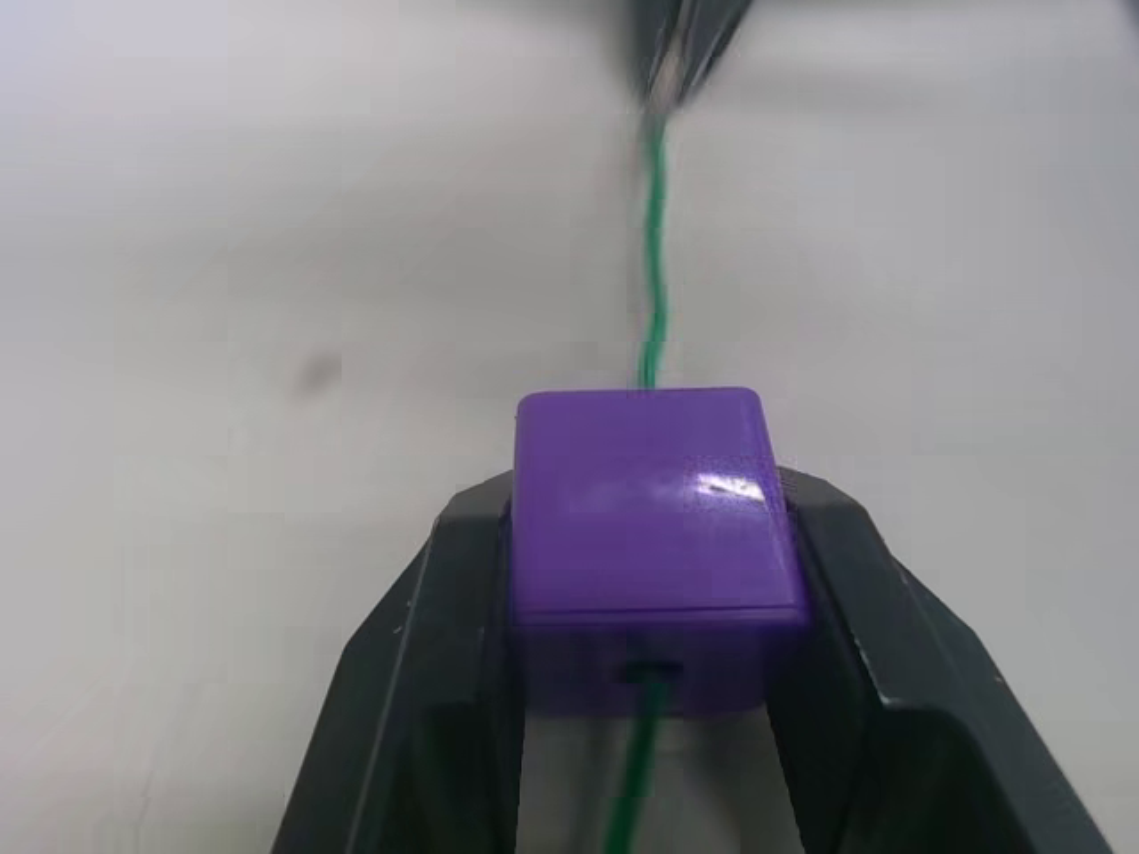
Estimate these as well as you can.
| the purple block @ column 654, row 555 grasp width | 0.028 m. |
